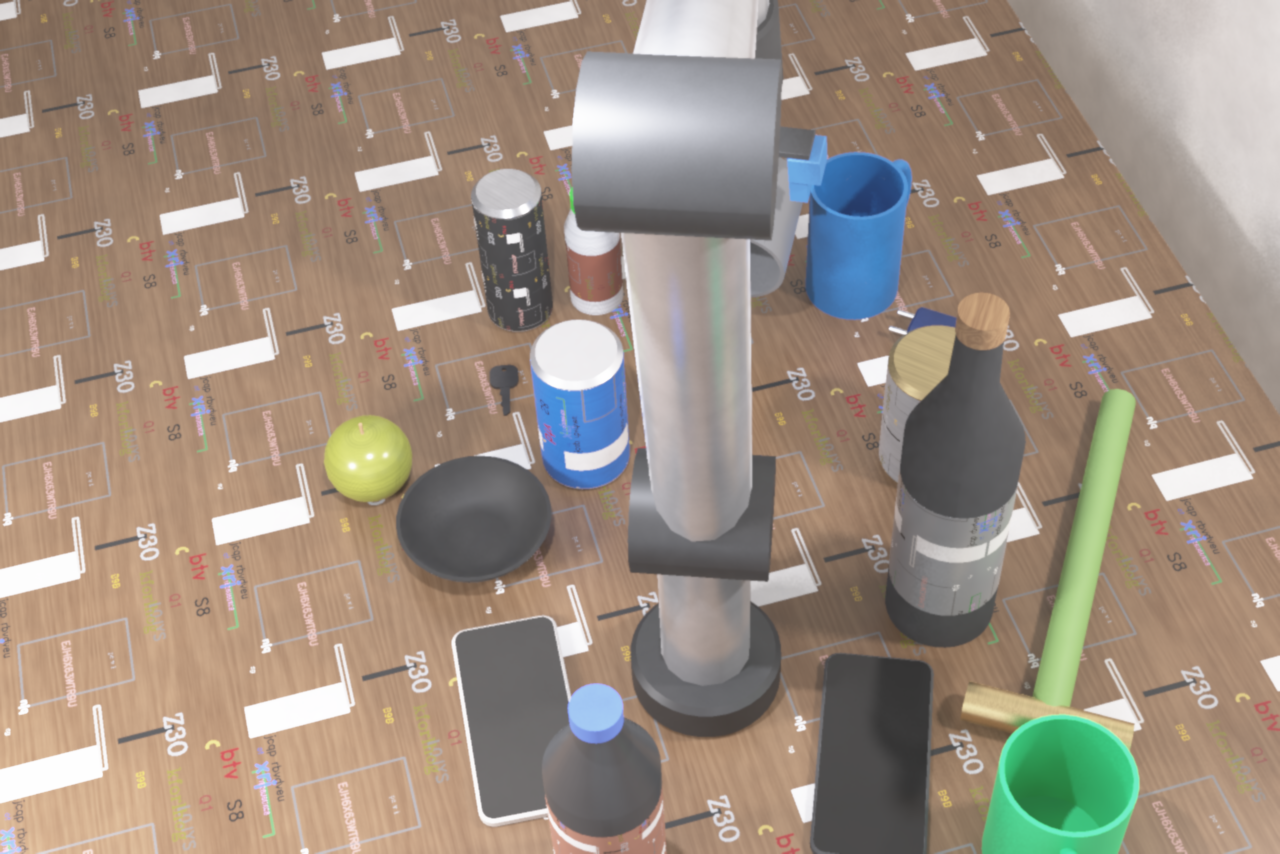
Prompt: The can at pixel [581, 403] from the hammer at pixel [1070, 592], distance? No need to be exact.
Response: 0.4m

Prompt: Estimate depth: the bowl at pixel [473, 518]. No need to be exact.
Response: 1.4m

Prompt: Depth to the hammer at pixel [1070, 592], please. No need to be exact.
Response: 1.3m

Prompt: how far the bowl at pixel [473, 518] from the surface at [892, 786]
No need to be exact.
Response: 0.4m

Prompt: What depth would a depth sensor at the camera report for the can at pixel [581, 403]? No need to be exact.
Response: 1.3m

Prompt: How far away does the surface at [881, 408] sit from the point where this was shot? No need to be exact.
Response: 1.4m

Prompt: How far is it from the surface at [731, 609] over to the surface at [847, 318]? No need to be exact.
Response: 0.4m

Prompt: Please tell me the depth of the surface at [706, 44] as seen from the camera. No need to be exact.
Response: 0.9m

